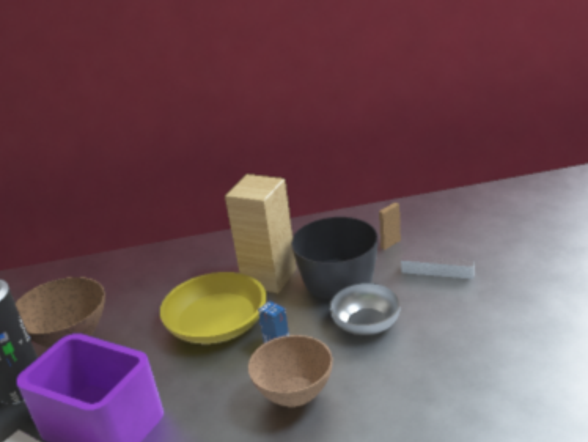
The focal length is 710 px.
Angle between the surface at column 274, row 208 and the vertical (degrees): 0
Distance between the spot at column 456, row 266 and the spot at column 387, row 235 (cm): 11.3
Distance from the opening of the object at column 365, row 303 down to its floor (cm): 2.5
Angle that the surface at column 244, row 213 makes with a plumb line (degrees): 0
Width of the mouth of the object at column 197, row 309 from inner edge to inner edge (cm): 11.7
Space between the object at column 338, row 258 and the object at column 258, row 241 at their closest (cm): 0.8
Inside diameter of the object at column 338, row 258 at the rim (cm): 10.5
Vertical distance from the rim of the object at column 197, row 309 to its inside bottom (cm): 2.1
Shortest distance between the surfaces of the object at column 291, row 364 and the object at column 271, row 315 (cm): 3.1
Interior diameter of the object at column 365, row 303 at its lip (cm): 7.8
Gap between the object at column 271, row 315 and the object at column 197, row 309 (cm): 1.6
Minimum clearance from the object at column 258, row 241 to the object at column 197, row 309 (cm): 0.6
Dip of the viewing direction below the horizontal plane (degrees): 30
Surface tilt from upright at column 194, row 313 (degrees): 89
